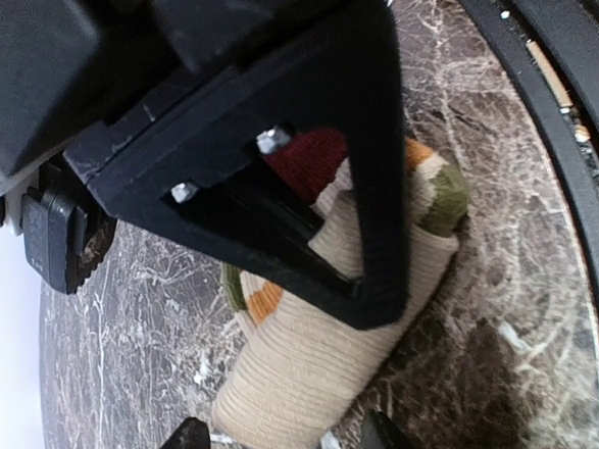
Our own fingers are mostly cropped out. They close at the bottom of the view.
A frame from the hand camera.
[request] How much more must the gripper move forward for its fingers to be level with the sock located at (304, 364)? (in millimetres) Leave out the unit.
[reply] 10
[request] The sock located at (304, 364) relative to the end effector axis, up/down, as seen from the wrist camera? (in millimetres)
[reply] up by 18
